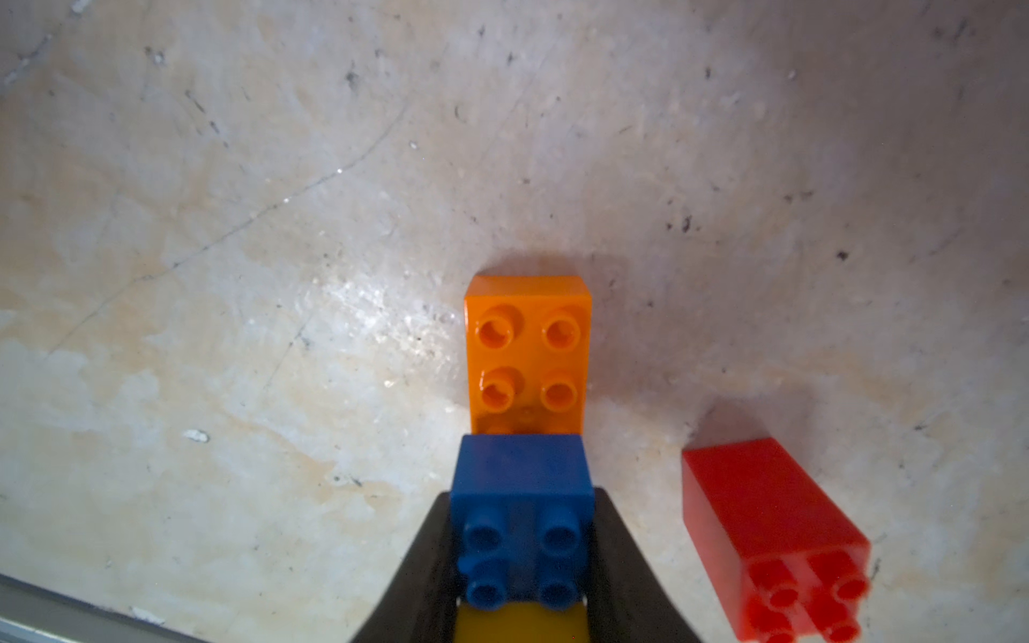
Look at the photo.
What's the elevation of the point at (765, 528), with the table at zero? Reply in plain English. It's 0.032 m up.
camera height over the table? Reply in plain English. The camera is at 0.101 m.
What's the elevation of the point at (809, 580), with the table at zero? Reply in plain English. It's 0.040 m up.
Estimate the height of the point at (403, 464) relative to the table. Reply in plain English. It's 0.000 m up.
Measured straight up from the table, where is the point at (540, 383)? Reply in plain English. Its height is 0.020 m.
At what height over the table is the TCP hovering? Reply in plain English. The drop is 0.031 m.
